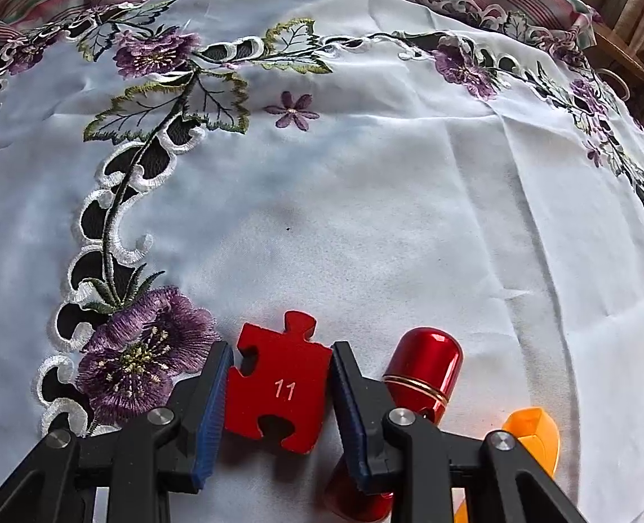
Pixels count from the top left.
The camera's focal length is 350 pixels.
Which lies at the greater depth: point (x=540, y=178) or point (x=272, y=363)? point (x=540, y=178)
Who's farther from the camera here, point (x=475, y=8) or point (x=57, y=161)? point (x=475, y=8)
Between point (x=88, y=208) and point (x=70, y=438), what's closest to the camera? point (x=70, y=438)
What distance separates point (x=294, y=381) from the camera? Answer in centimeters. 11.2
